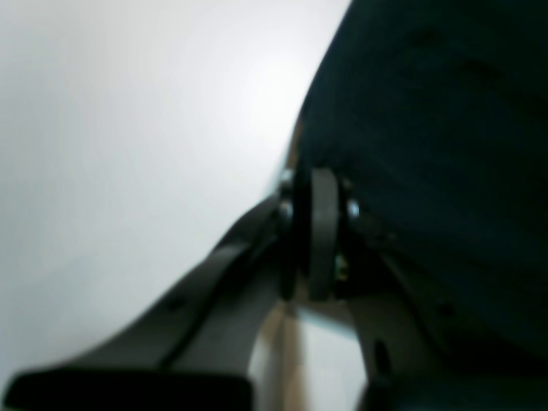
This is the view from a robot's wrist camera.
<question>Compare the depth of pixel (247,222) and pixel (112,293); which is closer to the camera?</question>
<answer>Pixel (247,222)</answer>
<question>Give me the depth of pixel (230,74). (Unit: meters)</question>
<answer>~0.165 meters</answer>
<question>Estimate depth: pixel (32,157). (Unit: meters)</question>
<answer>~0.152 meters</answer>
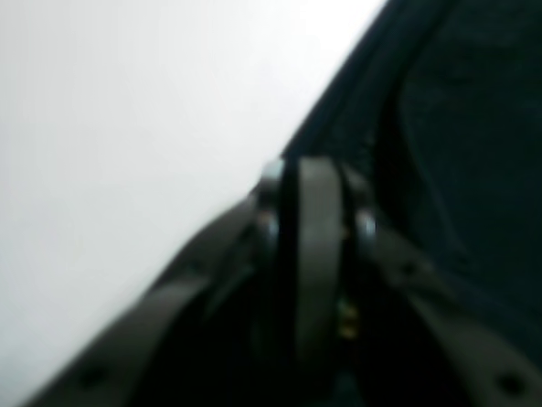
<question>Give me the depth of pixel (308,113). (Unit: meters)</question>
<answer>~0.151 meters</answer>
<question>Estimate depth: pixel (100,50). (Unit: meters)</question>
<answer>~0.145 meters</answer>
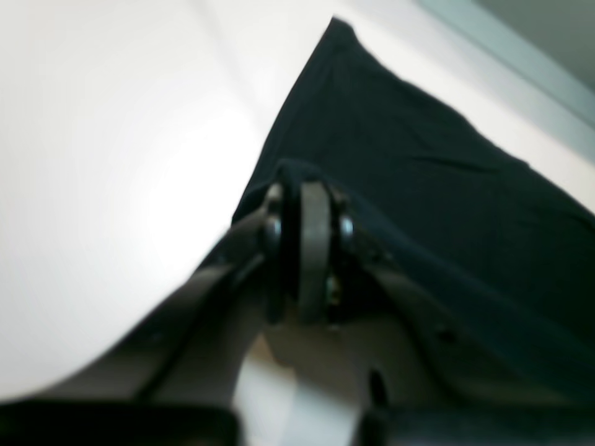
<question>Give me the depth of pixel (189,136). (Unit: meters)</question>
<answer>~0.248 meters</answer>
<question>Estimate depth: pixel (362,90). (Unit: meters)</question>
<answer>~0.302 meters</answer>
